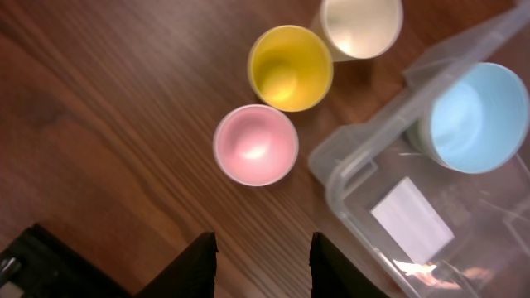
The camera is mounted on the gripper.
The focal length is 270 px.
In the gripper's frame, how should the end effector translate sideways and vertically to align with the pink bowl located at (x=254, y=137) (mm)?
left 13, down 59
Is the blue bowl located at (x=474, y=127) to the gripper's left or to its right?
right
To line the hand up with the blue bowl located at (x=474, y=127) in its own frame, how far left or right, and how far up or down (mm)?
right 264, down 51
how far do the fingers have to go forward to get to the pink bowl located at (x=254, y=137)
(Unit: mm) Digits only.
231
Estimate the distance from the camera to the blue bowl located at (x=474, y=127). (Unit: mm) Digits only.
337
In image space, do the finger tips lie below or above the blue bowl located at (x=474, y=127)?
below
